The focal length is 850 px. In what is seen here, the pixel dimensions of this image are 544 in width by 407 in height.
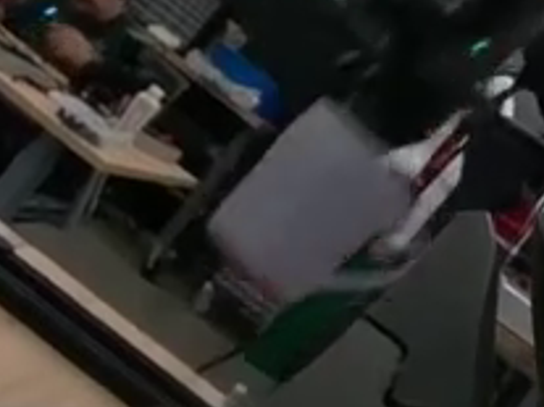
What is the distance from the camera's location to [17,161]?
240.1cm

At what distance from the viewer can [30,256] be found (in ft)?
3.049

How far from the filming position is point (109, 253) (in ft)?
12.657

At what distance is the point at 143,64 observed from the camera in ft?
8.438

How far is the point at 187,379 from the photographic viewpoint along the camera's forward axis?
89.4 centimetres

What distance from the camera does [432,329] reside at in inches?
2.83

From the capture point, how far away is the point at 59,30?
2.435 m

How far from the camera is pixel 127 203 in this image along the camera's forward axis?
406.6 cm
